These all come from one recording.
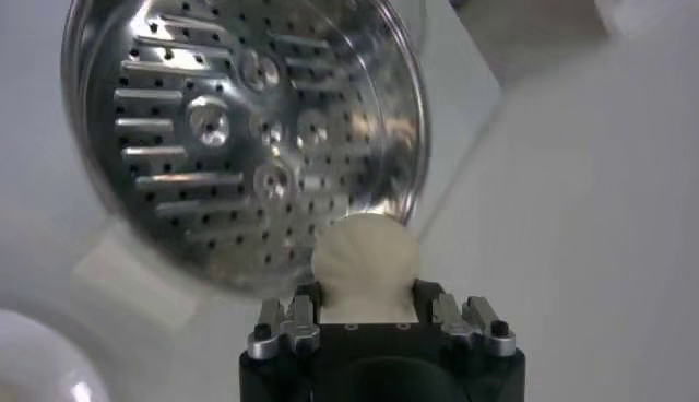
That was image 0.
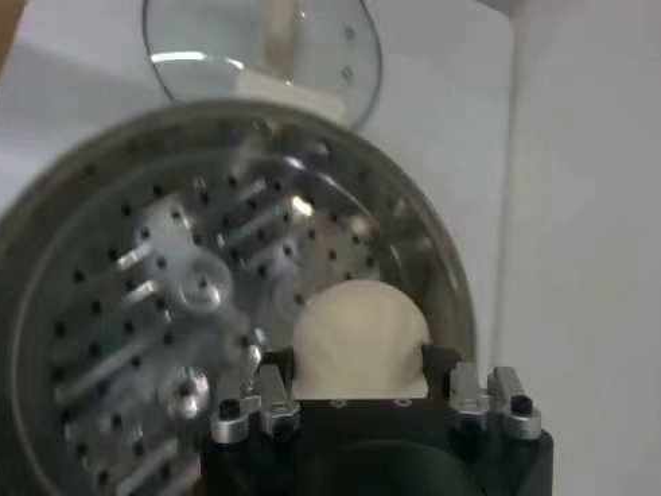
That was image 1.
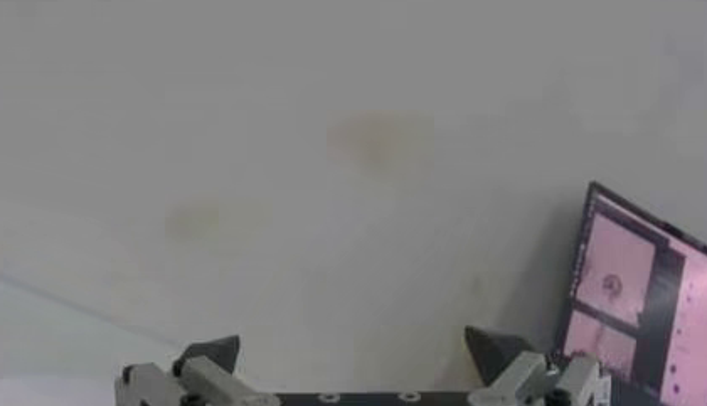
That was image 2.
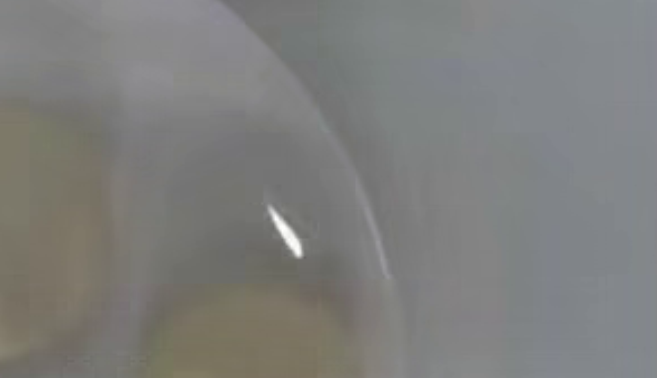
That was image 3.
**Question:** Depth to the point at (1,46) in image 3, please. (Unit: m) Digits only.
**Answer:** 0.232

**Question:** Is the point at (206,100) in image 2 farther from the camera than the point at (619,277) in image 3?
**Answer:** Yes

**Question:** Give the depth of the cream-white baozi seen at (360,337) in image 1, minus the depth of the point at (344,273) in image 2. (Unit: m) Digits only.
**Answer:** -0.471

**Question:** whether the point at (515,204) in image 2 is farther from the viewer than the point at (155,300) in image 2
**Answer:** Yes

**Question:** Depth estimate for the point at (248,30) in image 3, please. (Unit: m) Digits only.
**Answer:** 0.268

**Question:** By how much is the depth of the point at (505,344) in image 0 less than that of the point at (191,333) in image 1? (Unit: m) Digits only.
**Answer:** 0.165

